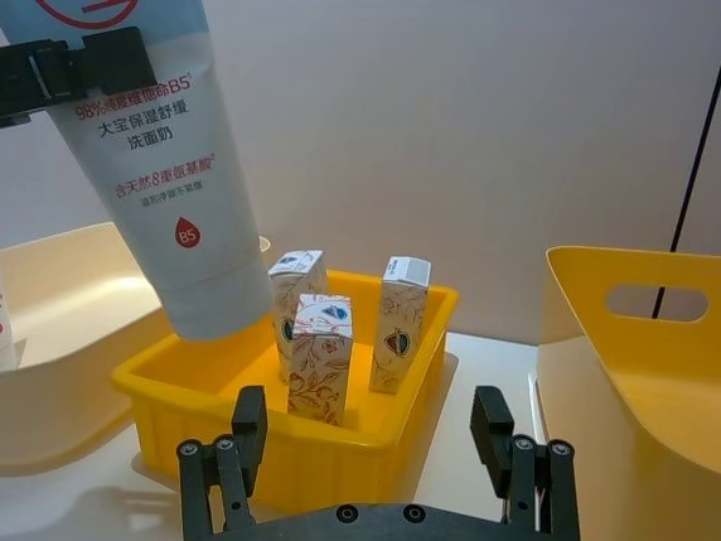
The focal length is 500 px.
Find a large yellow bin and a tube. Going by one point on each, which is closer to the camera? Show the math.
Large yellow bin: pixel (642, 391), depth ~ 42.3 cm
Tube: pixel (154, 145), depth ~ 17.7 cm
Compare the depths: 17.7 < 42.3
Closer: tube
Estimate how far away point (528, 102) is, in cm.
43.1
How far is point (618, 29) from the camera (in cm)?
39.1
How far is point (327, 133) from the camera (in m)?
0.504
